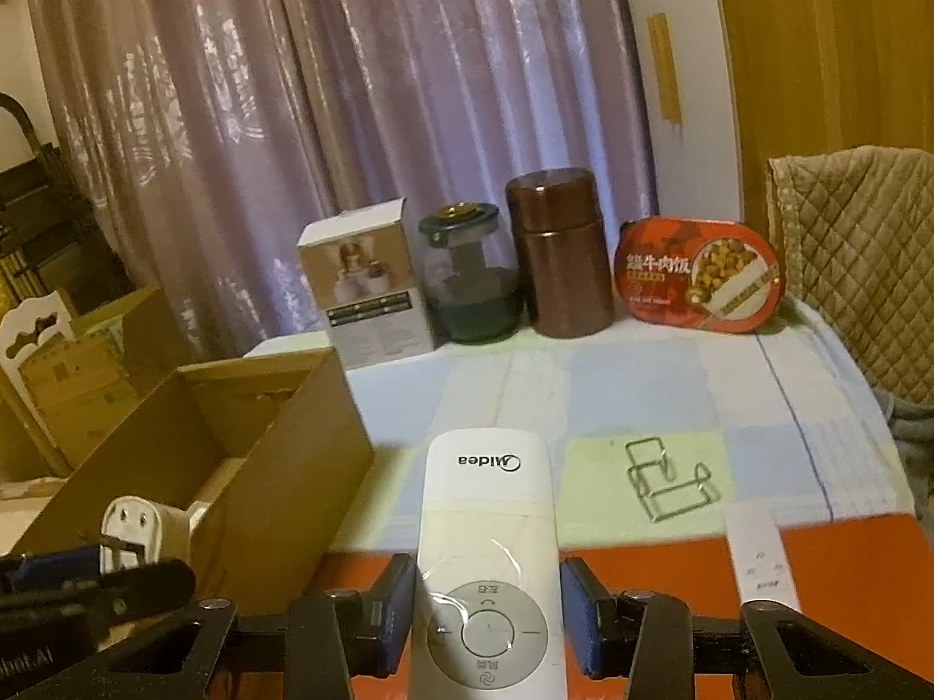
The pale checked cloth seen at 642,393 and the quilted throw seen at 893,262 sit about 43.5 cm from each other.
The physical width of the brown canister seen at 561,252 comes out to 10.6 cm.
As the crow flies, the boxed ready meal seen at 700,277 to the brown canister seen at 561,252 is 16.6 cm.
